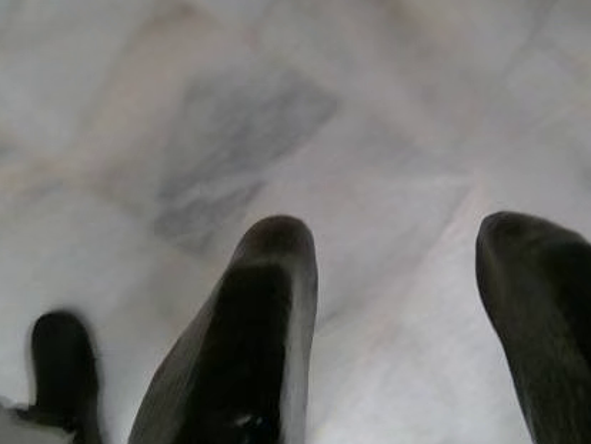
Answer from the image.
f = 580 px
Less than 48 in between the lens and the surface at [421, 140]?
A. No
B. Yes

B

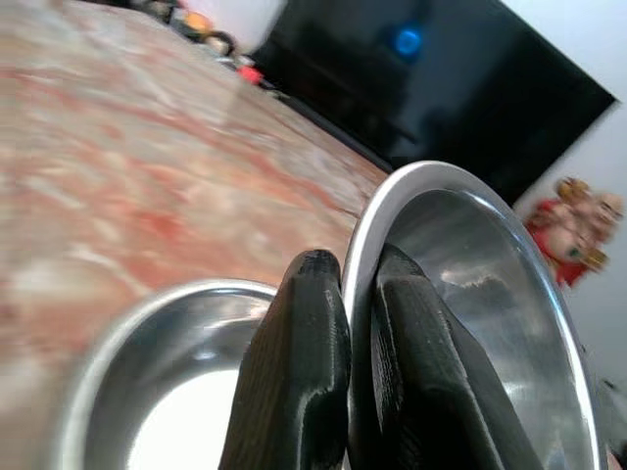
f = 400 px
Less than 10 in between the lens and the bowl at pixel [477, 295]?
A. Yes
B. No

A

